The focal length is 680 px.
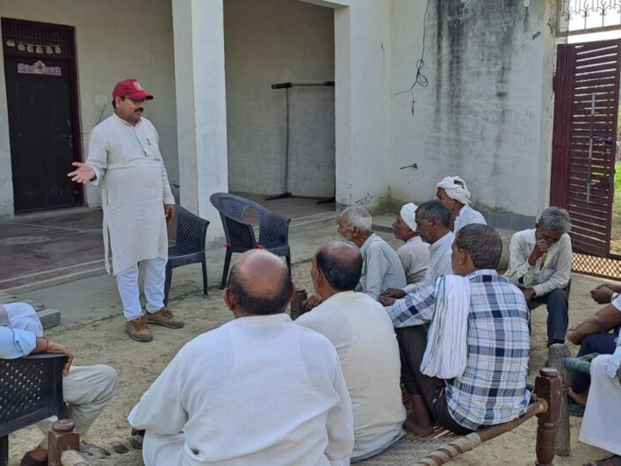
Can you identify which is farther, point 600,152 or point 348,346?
point 600,152

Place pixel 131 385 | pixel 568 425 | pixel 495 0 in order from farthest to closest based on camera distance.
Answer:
pixel 495 0, pixel 131 385, pixel 568 425

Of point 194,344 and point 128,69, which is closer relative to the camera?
point 194,344

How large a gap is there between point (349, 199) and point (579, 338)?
6.04m

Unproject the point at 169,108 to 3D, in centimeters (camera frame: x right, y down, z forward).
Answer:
(-233, -205, 1116)

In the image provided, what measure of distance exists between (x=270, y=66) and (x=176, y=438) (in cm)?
990

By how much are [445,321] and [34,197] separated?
8352mm

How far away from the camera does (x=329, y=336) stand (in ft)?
7.71

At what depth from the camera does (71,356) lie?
8.49 ft

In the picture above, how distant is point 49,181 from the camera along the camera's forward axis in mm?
9701

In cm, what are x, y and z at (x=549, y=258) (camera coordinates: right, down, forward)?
(155, 16, 440)

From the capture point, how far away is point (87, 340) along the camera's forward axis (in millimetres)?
4647

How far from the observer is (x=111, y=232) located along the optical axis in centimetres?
467

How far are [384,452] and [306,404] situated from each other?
2.37 ft

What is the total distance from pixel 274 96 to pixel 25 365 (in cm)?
943

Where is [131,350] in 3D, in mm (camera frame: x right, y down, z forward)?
(-1192, 780, 4499)

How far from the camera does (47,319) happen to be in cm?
483

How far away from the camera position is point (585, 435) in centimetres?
307

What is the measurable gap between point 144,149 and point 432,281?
2.20 m

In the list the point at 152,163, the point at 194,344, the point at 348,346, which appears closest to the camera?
the point at 194,344

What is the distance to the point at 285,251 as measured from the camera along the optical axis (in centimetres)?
596

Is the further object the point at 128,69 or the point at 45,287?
the point at 128,69

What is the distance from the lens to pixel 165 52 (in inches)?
434
